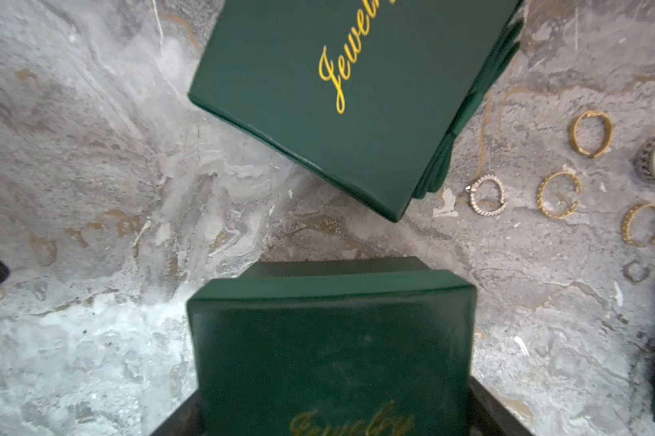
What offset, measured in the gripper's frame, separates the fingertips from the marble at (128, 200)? left by 10.5 centimeters; up by 4.5 centimeters; forward by 6.1 centimeters
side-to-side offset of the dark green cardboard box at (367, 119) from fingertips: right by 0.8 centimeters
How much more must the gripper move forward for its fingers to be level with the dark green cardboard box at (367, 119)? 3.8 centimeters
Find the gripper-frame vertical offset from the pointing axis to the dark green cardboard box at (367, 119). up by 8.0 centimeters
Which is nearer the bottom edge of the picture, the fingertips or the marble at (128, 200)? the fingertips
